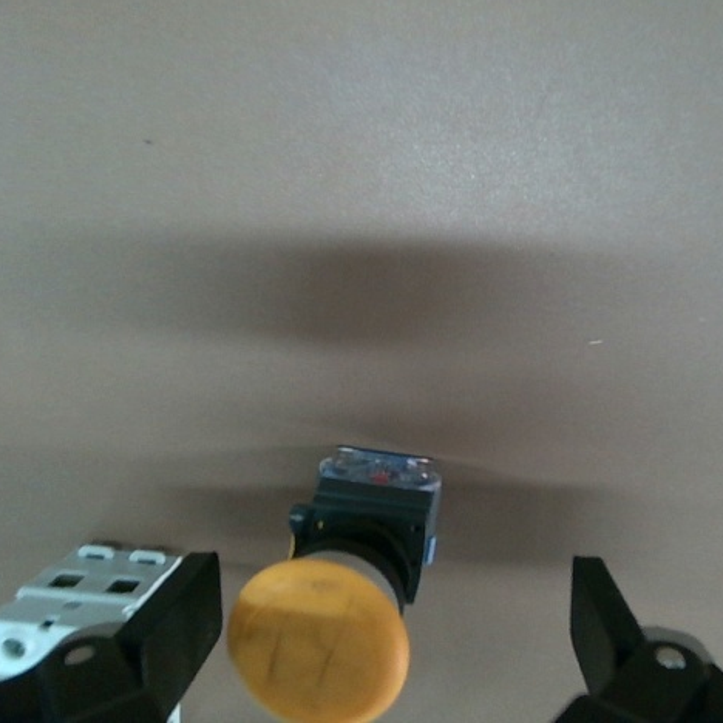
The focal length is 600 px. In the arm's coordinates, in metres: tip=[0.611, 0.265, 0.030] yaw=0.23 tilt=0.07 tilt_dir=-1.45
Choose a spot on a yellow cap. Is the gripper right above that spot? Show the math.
Yellow cap: at (320, 641)
Spot straight below the gripper: (401, 572)
Gap right in the picture ≈ -0.013 m
Gap up in the picture ≈ 0.010 m (measured in the arm's xy plane; from this camera angle, the point appears below the landing spot)
Picture right, in the arm's axes = (cos(yaw), sin(yaw)) = (cos(0.23), sin(0.23)) = (0.974, 0.228)
Picture up, in the arm's axes = (-sin(yaw), cos(yaw)) = (-0.228, 0.974)
Move = gap right × picture right + gap up × picture up = -0.013 × (0.974, 0.228) + 0.010 × (-0.228, 0.974) = (-0.015, 0.007) m
Target = tip + move = (0.611, 0.265) + (-0.015, 0.007) = (0.596, 0.272) m
Length of the move = √((-0.015)² + 0.007²) = 0.017 m
Lined up (within 0.02 m)? 0.017 < 0.02, so yes
